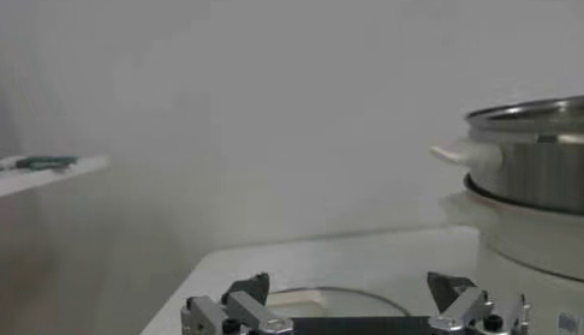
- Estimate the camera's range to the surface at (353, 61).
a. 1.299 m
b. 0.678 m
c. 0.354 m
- b. 0.678 m
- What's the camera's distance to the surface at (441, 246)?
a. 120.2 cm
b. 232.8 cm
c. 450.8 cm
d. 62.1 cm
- d. 62.1 cm
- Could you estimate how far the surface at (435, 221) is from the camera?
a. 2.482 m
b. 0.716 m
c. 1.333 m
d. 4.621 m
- b. 0.716 m
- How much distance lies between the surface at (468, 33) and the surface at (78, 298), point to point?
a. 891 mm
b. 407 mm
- a. 891 mm
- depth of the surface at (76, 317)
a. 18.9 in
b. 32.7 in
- b. 32.7 in
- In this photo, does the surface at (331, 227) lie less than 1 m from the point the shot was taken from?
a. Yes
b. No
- a. Yes
